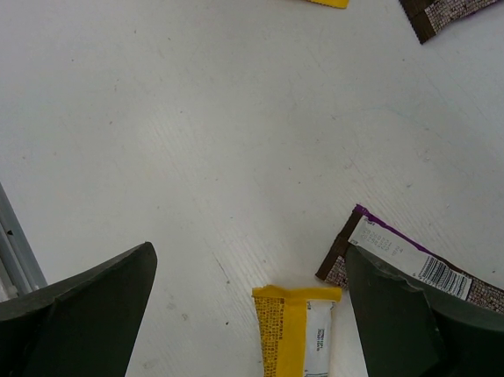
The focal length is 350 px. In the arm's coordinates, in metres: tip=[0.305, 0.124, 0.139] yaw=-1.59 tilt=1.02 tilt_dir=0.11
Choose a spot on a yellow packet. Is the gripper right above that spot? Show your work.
Yellow packet: pixel (295, 352)
Going straight down, the gripper lands at: (289, 255)
Error right in the picture ≈ 0.007 m
Error up in the picture ≈ -0.067 m
Picture right, in the arm's axes = (cos(yaw), sin(yaw)) = (cos(-1.59), sin(-1.59)) = (-0.019, -1.000)
Picture up, in the arm's axes = (-sin(yaw), cos(yaw)) = (1.000, -0.019)
Move = error right × picture right + error up × picture up = 0.007 × (-0.019, -1.000) + (-0.067) × (1.000, -0.019) = (-0.067, -0.006) m
Goal = tip + move = (0.305, 0.124) + (-0.067, -0.006) = (0.238, 0.118) m
Length of the move = √((-0.067)² + (-0.006)²) = 0.067 m
Lined up (within 0.02 m)? 0.067 ≥ 0.02, so no
